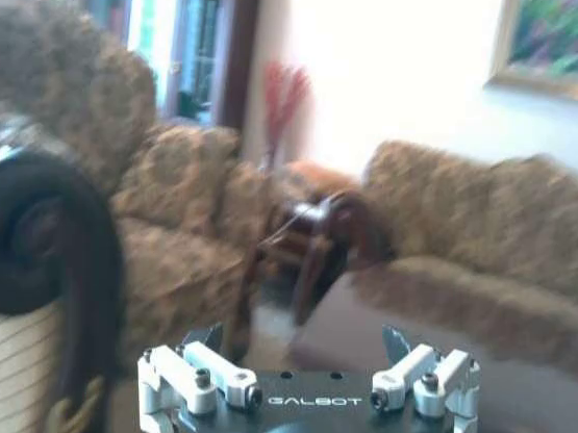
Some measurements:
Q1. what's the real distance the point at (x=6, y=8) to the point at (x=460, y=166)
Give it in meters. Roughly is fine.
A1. 2.3

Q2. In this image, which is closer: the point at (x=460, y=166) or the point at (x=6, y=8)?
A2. point at (x=6, y=8)

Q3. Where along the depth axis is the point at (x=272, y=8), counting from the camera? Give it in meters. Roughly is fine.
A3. 2.9

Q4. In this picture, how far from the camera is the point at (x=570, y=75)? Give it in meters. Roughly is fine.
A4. 2.2

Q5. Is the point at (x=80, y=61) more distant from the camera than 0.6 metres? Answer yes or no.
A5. yes

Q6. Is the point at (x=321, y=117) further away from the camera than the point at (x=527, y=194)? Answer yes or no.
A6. yes

